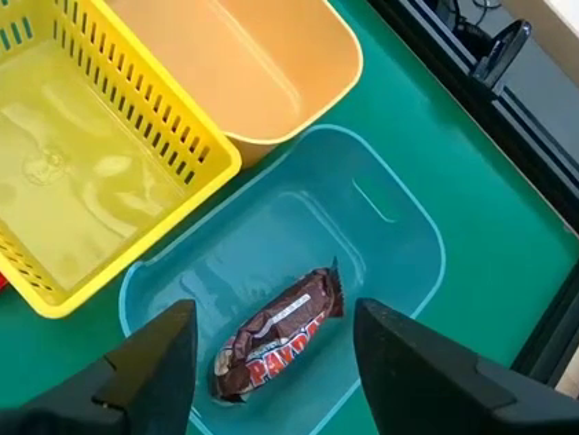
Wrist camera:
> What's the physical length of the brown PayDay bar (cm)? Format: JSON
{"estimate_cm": 8.9}
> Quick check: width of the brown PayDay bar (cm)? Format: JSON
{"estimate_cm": 2.7}
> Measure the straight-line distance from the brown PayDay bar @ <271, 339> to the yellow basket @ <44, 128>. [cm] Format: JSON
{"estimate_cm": 16.7}
